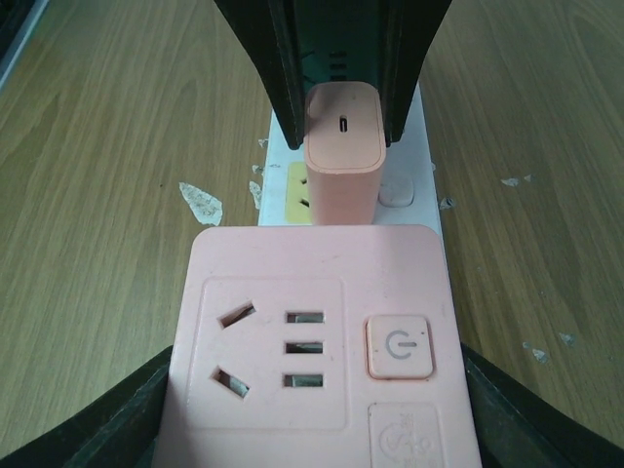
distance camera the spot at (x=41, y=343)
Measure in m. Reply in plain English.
Roughly 0.171m.
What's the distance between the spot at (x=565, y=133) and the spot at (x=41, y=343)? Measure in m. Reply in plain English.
The distance is about 0.295m.
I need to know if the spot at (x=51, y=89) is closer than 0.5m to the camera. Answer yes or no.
yes
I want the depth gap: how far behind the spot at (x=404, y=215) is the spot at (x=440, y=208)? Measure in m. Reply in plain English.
Roughly 0.036m.
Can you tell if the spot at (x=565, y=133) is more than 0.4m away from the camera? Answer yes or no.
no
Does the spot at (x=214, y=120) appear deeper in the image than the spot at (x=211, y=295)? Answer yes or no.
yes
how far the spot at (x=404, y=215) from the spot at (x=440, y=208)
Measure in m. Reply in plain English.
The distance is about 0.046m.
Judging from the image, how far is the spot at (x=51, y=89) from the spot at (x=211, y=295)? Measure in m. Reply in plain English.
~0.262m
